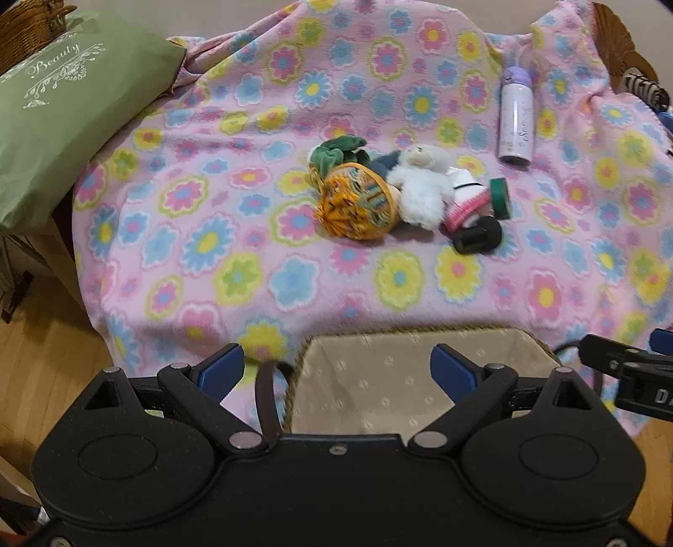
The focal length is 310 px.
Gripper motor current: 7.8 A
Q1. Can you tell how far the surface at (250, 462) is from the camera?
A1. 0.052 m.

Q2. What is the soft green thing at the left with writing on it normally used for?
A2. It looks like a cushion, which is used for resting or leaning on comfortably.

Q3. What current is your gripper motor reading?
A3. My gripper motor current is reading 7.8 A.

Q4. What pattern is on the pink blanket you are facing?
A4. Colourful flowers

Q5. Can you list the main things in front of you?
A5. Blanket, lined basket, white plush toy, orange patterned item, spray can, green cushion

